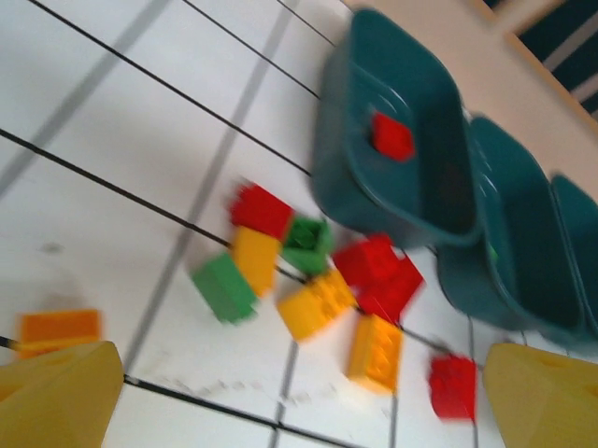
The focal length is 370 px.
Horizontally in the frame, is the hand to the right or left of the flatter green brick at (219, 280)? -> Right.
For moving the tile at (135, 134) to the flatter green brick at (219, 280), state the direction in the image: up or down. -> Down.
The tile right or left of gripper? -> Left.
